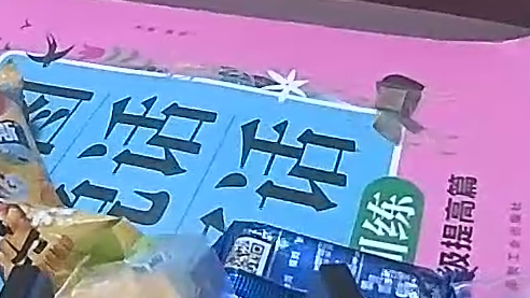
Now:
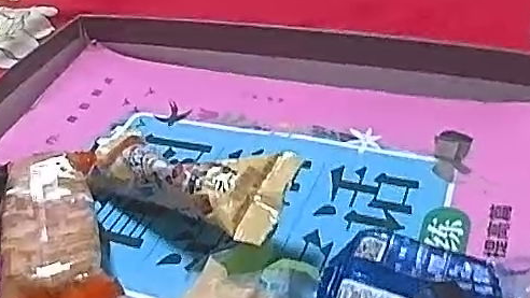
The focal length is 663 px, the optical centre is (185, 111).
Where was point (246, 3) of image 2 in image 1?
out of view
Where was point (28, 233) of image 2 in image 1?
out of view
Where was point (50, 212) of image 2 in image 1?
out of view
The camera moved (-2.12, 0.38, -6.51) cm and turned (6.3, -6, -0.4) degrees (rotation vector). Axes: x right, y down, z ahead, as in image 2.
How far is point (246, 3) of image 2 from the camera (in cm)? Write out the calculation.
In image 1: out of view, so can't triangulate
Depth by eye ≈ 46.2 cm
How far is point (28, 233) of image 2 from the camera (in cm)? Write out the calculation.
In image 1: out of view, so can't triangulate
Depth by eye ≈ 24.5 cm
